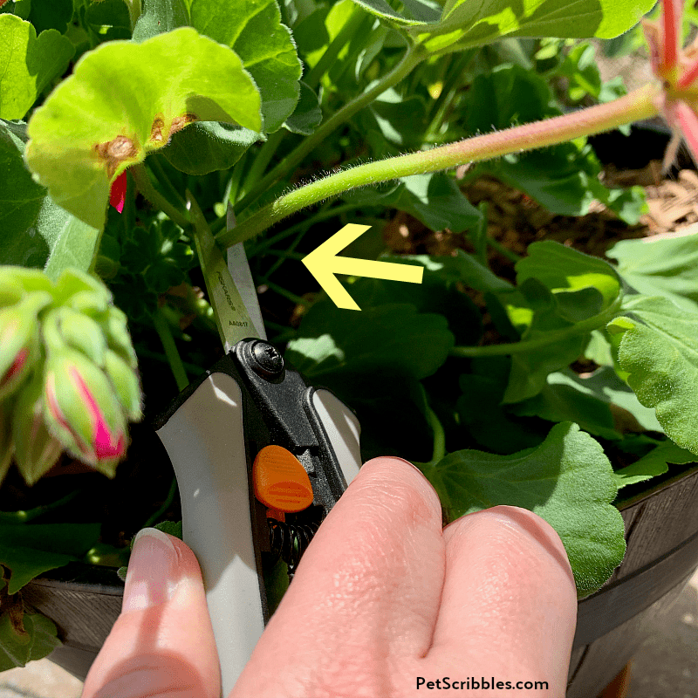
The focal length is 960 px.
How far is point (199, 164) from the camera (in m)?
0.257
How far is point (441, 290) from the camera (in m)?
0.362
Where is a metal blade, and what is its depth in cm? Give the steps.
Pixel: (220, 283)
Edge pixels: (187, 191), (239, 339)
Span in the image = √((239 - 187)² + (339 - 191)²) = 157 px
Actual span ≈ 4.4 cm
Distance from the camera = focal length · actual span / span in the image = 960 · 4.4 / 157 = 26.9 cm
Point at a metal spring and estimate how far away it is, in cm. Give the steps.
Pixel: (290, 541)
Edge pixels: (289, 579), (290, 523)
Span in the image = √((290 - 289)² + (579 - 523)²) = 56 px
Actual span ≈ 1.4 cm
Distance from the camera = focal length · actual span / span in the image = 960 · 1.4 / 56 = 24.0 cm
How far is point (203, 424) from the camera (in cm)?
24.2
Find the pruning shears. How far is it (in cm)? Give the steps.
Pixel: (249, 455)
Edge pixels: (229, 208), (232, 686)
Span in the image = √((232 - 229)² + (686 - 208)²) = 478 px
Actual span ≈ 12.1 cm
Distance from the camera = focal length · actual span / span in the image = 960 · 12.1 / 478 = 24.3 cm
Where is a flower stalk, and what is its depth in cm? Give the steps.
Pixel: (454, 158)
Edge pixels: (216, 238), (660, 92)
Span in the image = √((660 - 216)² + (238 - 92)²) = 467 px
Actual span ≈ 11.3 cm
Distance from the camera = focal length · actual span / span in the image = 960 · 11.3 / 467 = 23.2 cm
